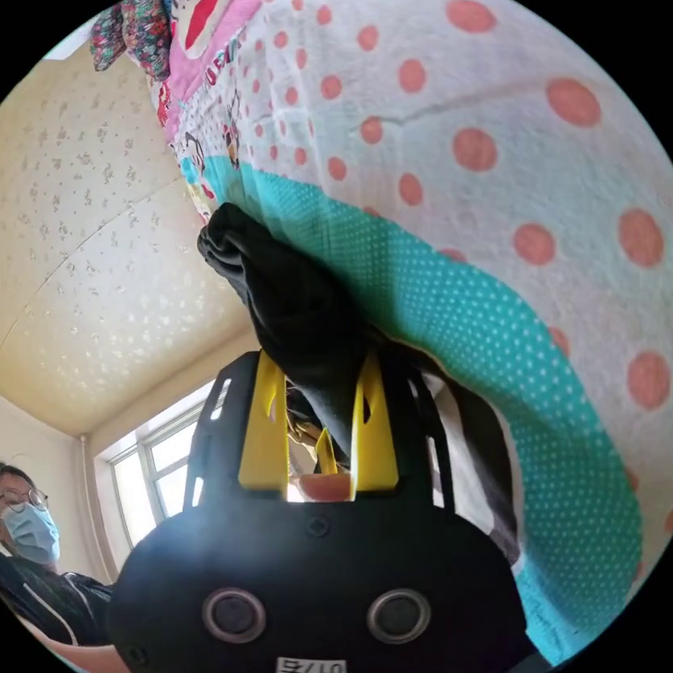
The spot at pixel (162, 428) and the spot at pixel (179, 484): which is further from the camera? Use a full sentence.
Comparing how far the spot at pixel (162, 428) and the spot at pixel (179, 484) are from the camera, the farther is the spot at pixel (162, 428).
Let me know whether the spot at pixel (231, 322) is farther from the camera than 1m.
yes
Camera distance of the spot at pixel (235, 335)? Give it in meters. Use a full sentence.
The z-distance from the camera to the spot at pixel (235, 335) is 2.11m.
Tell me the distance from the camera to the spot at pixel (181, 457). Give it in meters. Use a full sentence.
The spot at pixel (181, 457) lies at roughly 1.68m from the camera.
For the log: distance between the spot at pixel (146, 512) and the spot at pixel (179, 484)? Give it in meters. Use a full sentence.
The distance of the spot at pixel (146, 512) from the spot at pixel (179, 484) is about 0.57m.
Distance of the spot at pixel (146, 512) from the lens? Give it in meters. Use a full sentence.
The depth at the spot at pixel (146, 512) is 1.26m.
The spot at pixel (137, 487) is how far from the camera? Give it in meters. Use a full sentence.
Seen from the camera, the spot at pixel (137, 487) lies at a depth of 1.41m.
